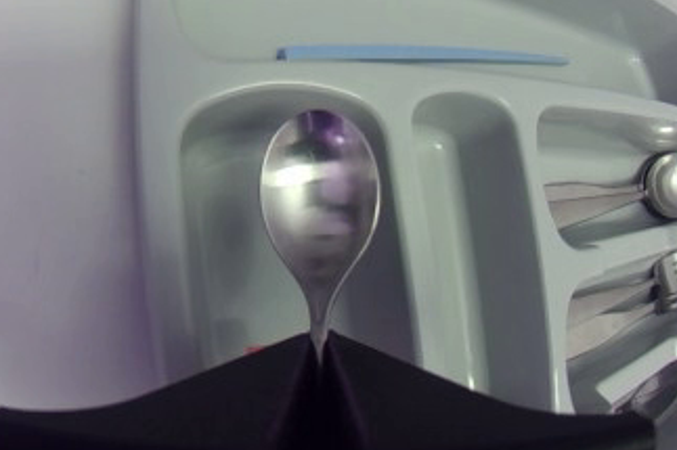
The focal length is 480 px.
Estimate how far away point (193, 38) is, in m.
0.153
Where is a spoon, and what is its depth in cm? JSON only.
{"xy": [317, 172], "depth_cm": 11.1}
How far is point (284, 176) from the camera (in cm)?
11.1
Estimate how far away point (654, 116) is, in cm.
18.7
